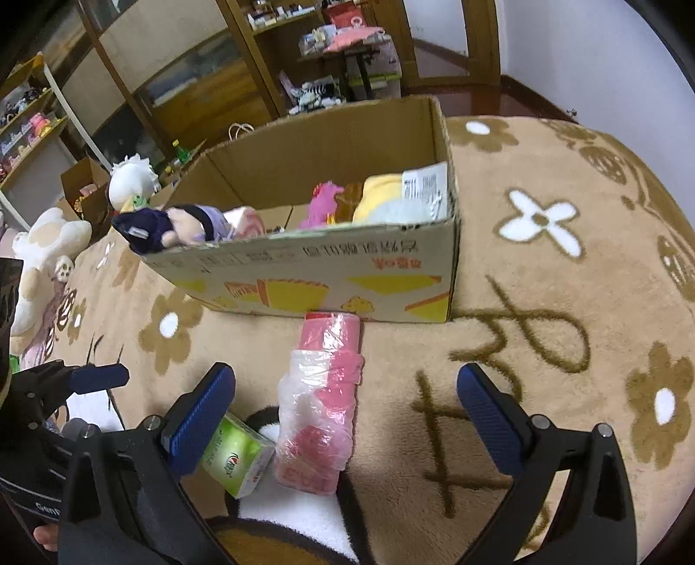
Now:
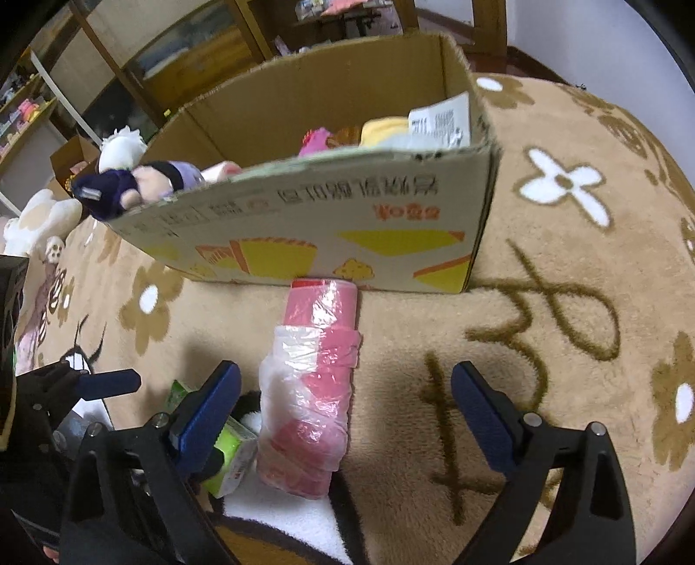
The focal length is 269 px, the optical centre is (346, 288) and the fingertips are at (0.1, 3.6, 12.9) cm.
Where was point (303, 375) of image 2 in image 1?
[316, 390]
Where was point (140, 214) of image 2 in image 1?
[179, 253]
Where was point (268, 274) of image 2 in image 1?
[285, 308]
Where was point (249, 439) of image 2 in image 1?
[268, 445]
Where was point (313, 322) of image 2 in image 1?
[324, 347]
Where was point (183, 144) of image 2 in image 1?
[205, 187]
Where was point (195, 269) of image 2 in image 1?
[218, 301]
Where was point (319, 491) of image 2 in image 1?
[329, 489]
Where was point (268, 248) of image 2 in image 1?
[289, 287]
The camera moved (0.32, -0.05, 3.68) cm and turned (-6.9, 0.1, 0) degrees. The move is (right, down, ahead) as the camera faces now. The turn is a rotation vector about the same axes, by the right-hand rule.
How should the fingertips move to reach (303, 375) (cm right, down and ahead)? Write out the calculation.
Same point in image 1: (316, 390)
Lens distortion: too large to triangulate
Depth ~ 14.2 cm
Right of the camera ~ -2.4 cm
Down from the camera ~ 4.8 cm
From the fingertips = (right, down, depth) - fingertips = (-2.4, 4.8, 14.2) - (0.1, 3.6, 12.9) = (-2.5, 1.2, 1.3) cm
Between the fingers? maybe
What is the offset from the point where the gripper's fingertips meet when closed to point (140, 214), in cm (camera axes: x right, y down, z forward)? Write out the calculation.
Same point in image 1: (179, 253)
Lens distortion: too large to triangulate
Depth ~ 11.4 cm
Right of the camera ~ -11.7 cm
Down from the camera ~ -4.2 cm
From the fingertips = (right, down, depth) - fingertips = (-11.7, -4.2, 11.4) - (0.1, 3.6, 12.9) = (-11.8, -7.8, -1.5) cm
Between the fingers? no
